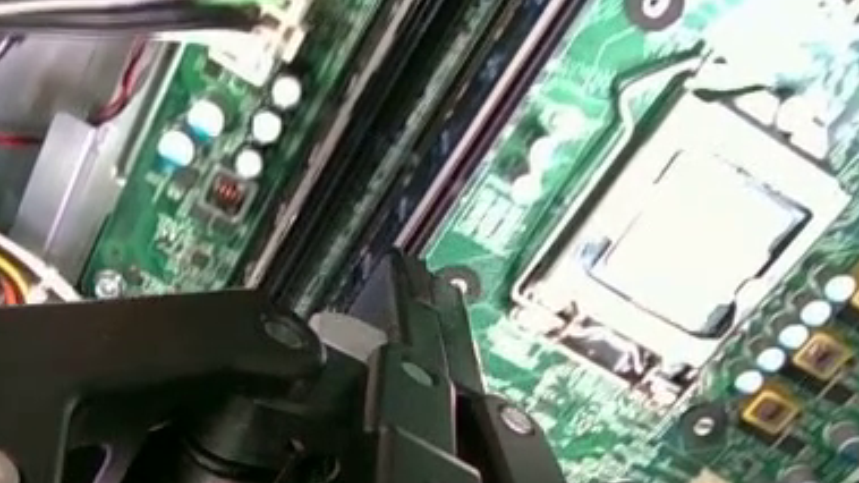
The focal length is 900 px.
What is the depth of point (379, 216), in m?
0.202
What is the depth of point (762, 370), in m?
0.218
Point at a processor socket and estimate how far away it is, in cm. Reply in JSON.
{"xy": [710, 207], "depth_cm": 19.7}
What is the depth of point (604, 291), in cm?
20.9
